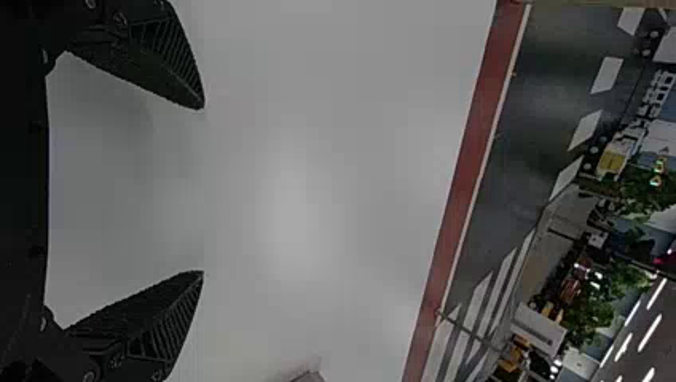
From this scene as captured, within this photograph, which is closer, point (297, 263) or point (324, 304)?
point (297, 263)

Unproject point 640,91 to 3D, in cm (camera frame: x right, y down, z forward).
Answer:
(749.6, -244.1, 848.7)

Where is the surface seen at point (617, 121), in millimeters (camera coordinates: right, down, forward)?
(6641, -1615, 8115)

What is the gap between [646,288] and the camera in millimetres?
9132

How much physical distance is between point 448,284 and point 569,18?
2825mm

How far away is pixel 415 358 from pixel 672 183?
7236 mm

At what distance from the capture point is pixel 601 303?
9173 mm

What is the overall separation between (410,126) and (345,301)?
0.218 metres

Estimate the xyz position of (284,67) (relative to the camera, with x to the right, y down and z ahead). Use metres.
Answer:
(-0.037, -0.083, 0.235)

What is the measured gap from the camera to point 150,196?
7.88 inches

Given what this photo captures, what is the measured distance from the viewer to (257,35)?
21.2cm

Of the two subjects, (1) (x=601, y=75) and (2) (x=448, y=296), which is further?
(1) (x=601, y=75)

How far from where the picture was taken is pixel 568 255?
32.120ft

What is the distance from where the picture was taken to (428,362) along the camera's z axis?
401.3 cm

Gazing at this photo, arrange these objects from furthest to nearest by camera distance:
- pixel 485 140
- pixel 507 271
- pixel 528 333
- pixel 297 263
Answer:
pixel 528 333 → pixel 507 271 → pixel 485 140 → pixel 297 263

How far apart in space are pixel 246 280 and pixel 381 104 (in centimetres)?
19.9

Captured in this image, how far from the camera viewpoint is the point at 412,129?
14.95 inches

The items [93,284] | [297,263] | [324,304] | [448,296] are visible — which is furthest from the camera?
[448,296]

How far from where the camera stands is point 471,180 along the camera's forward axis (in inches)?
113.37

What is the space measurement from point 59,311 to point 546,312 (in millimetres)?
10021

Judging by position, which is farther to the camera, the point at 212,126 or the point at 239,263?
the point at 239,263

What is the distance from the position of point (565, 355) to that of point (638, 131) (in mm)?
6176

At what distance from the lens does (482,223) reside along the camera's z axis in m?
3.482
